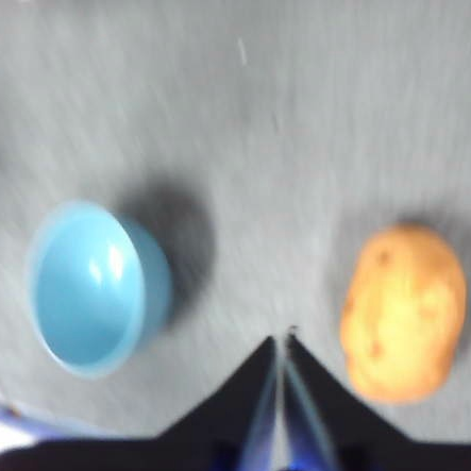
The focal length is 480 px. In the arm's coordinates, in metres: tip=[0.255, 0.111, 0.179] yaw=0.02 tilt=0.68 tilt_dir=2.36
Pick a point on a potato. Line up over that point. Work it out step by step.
Potato: at (403, 313)
Where the gripper would land: (401, 327)
Offset right in the image ≈ 0.001 m
Offset up in the image ≈ 0.007 m
Image right, in the arm's axes = (cos(yaw), sin(yaw)) = (cos(0.02), sin(0.02)) = (1.000, 0.020)
Image up, in the arm's axes = (-sin(yaw), cos(yaw)) = (-0.020, 1.000)
Move = offset right × image right + offset up × image up = 0.001 × (1.000, 0.020) + 0.007 × (-0.020, 1.000) = (0.001, 0.007) m
New position = tip + move = (0.255, 0.111) + (0.001, 0.007) = (0.256, 0.118) m
Distance to move = √(0.001² + 0.007²) = 0.007 m
Already lined up (within 0.02 m)? 0.007 < 0.02, so yes
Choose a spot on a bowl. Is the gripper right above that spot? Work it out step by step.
Bowl: at (96, 288)
Where the gripper would land: (401, 327)
Offset right in the image ≈ -0.269 m
Offset up in the image ≈ 0.020 m
Image right, in the arm's axes = (cos(yaw), sin(yaw)) = (cos(0.02), sin(0.02)) = (1.000, 0.020)
Image up, in the arm's axes = (-sin(yaw), cos(yaw)) = (-0.020, 1.000)
Move = offset right × image right + offset up × image up = -0.269 × (1.000, 0.020) + 0.020 × (-0.020, 1.000) = (-0.269, 0.015) m
New position = tip + move = (0.255, 0.111) + (-0.269, 0.015) = (-0.014, 0.126) m
Distance to move = √((-0.269)² + 0.015²) = 0.269 m
Lined up (within 0.02 m)? 0.269 ≥ 0.02, so no
